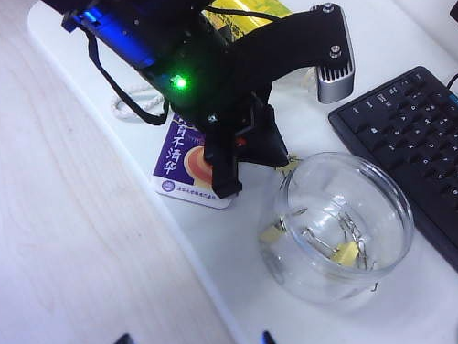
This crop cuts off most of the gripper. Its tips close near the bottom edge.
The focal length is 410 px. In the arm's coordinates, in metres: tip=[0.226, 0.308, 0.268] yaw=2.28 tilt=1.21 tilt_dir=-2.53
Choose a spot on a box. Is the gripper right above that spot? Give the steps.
Box: at (346, 229)
Where the gripper would land: below the image
Offset right in the image ≈ 0.150 m
Offset up in the image ≈ 0.158 m
Image right, in the arm's axes = (cos(yaw), sin(yaw)) = (cos(2.28), sin(2.28)) = (-0.651, 0.759)
Image up, in the arm's axes = (-sin(yaw), cos(yaw)) = (-0.759, -0.651)
Move = offset right · image right + offset up · image up = 0.150 · (-0.651, 0.759) + 0.158 · (-0.759, -0.651) = (-0.218, 0.011) m
Target = tip + move = (0.226, 0.308) + (-0.218, 0.011) = (0.008, 0.319) m
Distance to move = √((-0.218)² + 0.011²) = 0.218 m
Lined up (within 0.02 m)? 0.218 ≥ 0.02, so no
